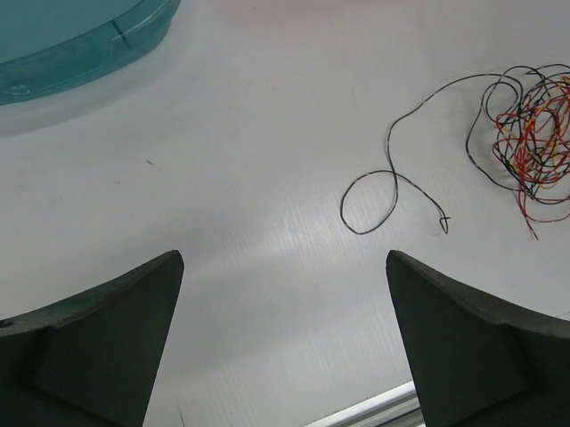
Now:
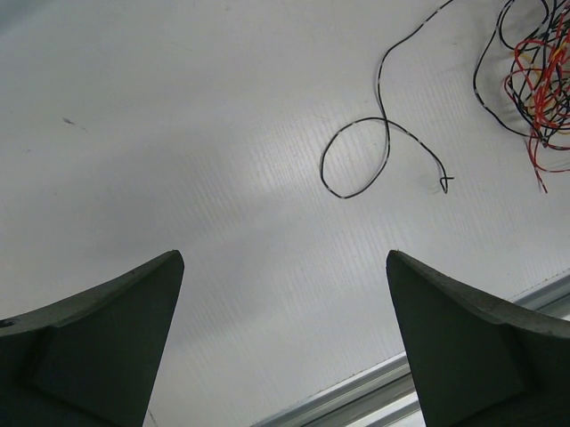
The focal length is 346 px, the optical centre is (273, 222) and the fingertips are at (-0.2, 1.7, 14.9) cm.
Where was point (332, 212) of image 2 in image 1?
[349, 245]
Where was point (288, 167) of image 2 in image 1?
[314, 206]
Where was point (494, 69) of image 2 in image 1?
[483, 138]
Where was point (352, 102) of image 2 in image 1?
[366, 159]
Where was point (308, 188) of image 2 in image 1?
[330, 224]
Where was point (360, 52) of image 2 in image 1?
[373, 122]
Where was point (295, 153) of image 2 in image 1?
[320, 195]
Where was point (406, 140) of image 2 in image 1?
[411, 189]
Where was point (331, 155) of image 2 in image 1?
[349, 198]
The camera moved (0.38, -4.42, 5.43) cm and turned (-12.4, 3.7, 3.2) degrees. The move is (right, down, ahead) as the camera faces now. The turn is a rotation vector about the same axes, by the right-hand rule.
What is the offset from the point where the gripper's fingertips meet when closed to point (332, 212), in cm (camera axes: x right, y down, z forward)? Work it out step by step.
Match in image 1: (349, 245)
Lens distortion: small
With the camera's turn undone = (349, 245) rotated by (12.4, -3.7, -3.2) degrees = (326, 166)
Disparity in y = 166 − 212 = -46 px
Pixels from centre = 166 − 222 = -56 px
Depth = (focal length × move down − pixels from centre × move ahead) ÷ disparity = (346 × (-4.42) − (-56) × 5.43) ÷ (-46) = (-1529.32 − (-304.08)) ÷ (-46) = -1225.24 ÷ (-46) = 26.6 cm
Right of the camera = (x − centre x) × depth ÷ focal length = (332 − 273) × 26.6 ÷ 346 = 4.5 cm
Down from the camera = (y − centre y) × depth ÷ focal length = (212 − 222) × 26.6 ÷ 346 = -0.8 cm
Offset = (right, down, depth) − fingertips = (4.5, -0.8, 26.6) − (-0.2, 1.7, 14.9) = (4.7, -2.5, 11.7) cm
Between the fingers? no
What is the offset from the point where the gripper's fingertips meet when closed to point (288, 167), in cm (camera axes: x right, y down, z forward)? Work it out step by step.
Match in image 1: (314, 206)
Lens distortion: small
With the camera's turn undone = (314, 206) rotated by (12.4, -3.7, -3.2) degrees = (289, 128)
Disparity in y = 128 − 167 = -39 px
Pixels from centre = 128 − 222 = -94 px
Depth = (focal length × move down − pixels from centre × move ahead) ÷ disparity = (346 × (-4.42) − (-94) × 5.43) ÷ (-39) = (-1529.32 − (-510.42)) ÷ (-39) = -1018.9 ÷ (-39) = 26.1 cm
Right of the camera = (x − centre x) × depth ÷ focal length = (288 − 273) × 26.1 ÷ 346 = 1.1 cm
Down from the camera = (y − centre y) × depth ÷ focal length = (167 − 222) × 26.1 ÷ 346 = -4.1 cm
Offset = (right, down, depth) − fingertips = (1.1, -4.1, 26.1) − (-0.2, 1.7, 14.9) = (1.3, -5.8, 11.2) cm
Between the fingers? no
